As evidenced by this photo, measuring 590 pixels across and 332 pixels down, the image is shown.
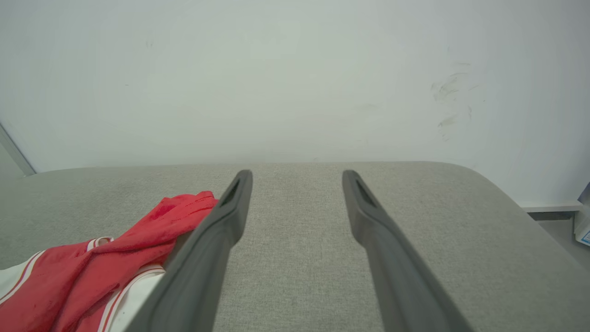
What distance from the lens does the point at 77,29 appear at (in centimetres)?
53.6

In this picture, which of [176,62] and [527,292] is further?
[176,62]

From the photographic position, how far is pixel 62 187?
0.456 meters

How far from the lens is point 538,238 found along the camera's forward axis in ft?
0.944

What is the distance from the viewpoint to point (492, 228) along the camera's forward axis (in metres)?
0.303

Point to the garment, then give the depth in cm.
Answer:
(92, 272), 20.4 cm

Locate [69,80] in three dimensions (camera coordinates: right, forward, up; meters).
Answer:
(-0.632, 0.603, 0.236)

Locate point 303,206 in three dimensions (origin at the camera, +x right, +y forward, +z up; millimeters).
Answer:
(16, 348, -66)

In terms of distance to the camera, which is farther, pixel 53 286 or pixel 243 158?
pixel 243 158

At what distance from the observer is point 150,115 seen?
2.090ft

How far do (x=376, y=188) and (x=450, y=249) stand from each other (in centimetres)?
13.7

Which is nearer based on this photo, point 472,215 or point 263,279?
point 263,279

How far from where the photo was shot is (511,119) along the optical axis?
565 mm

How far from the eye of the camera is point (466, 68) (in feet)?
1.699

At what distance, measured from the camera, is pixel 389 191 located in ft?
1.233

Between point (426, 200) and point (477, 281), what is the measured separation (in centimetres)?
13.7

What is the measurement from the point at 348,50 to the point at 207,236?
0.553m

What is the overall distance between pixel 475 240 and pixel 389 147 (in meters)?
0.374
